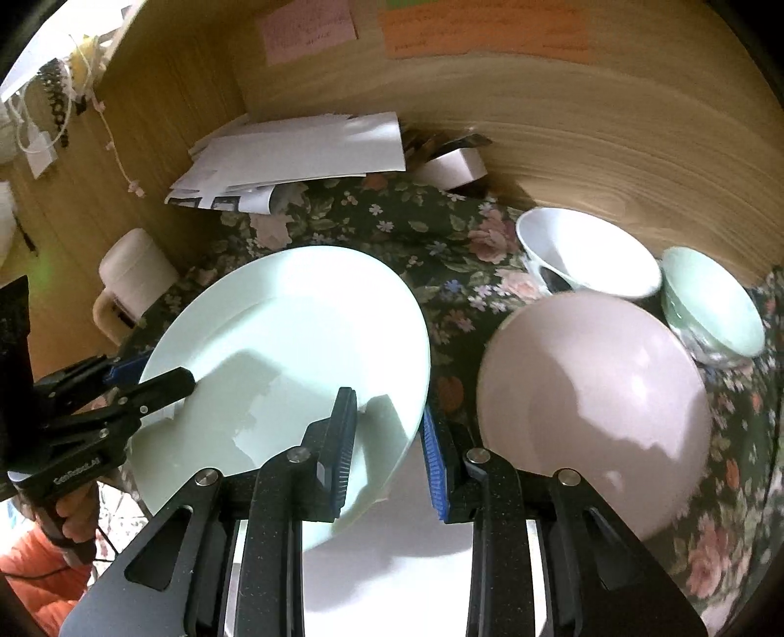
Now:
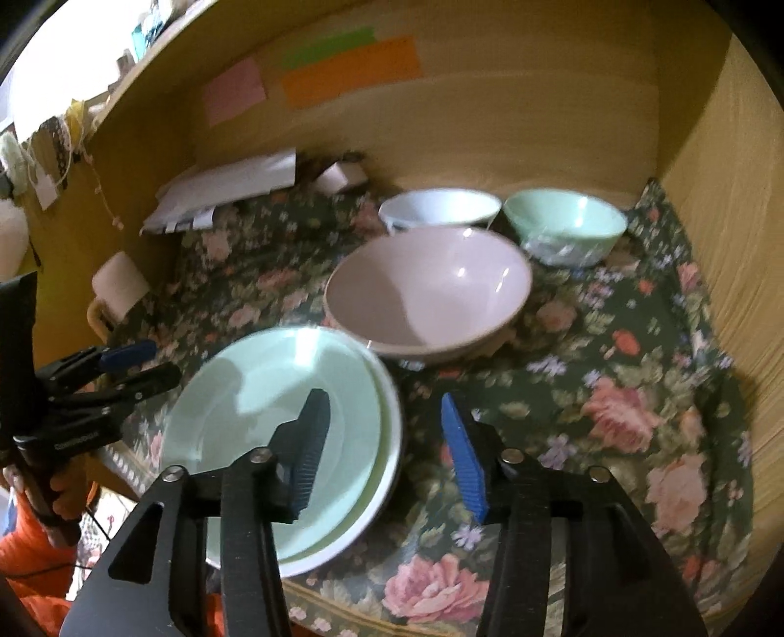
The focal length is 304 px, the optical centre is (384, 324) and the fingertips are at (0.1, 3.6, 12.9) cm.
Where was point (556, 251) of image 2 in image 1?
[707, 351]
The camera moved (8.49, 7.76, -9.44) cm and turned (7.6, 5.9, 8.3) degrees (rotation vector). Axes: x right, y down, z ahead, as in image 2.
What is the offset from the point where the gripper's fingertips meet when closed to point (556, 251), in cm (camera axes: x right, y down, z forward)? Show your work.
In image 1: (707, 351)
Lens distortion: too large to triangulate
Depth ≈ 25.6 cm
Right of the camera ≈ 16.8 cm
Down from the camera ≈ -7.2 cm
From the fingertips = (right, down, depth) - fingertips = (16.8, -7.2, 25.6) - (0.1, 3.6, 12.9) = (16.7, -10.8, 12.7) cm
Between the fingers? no
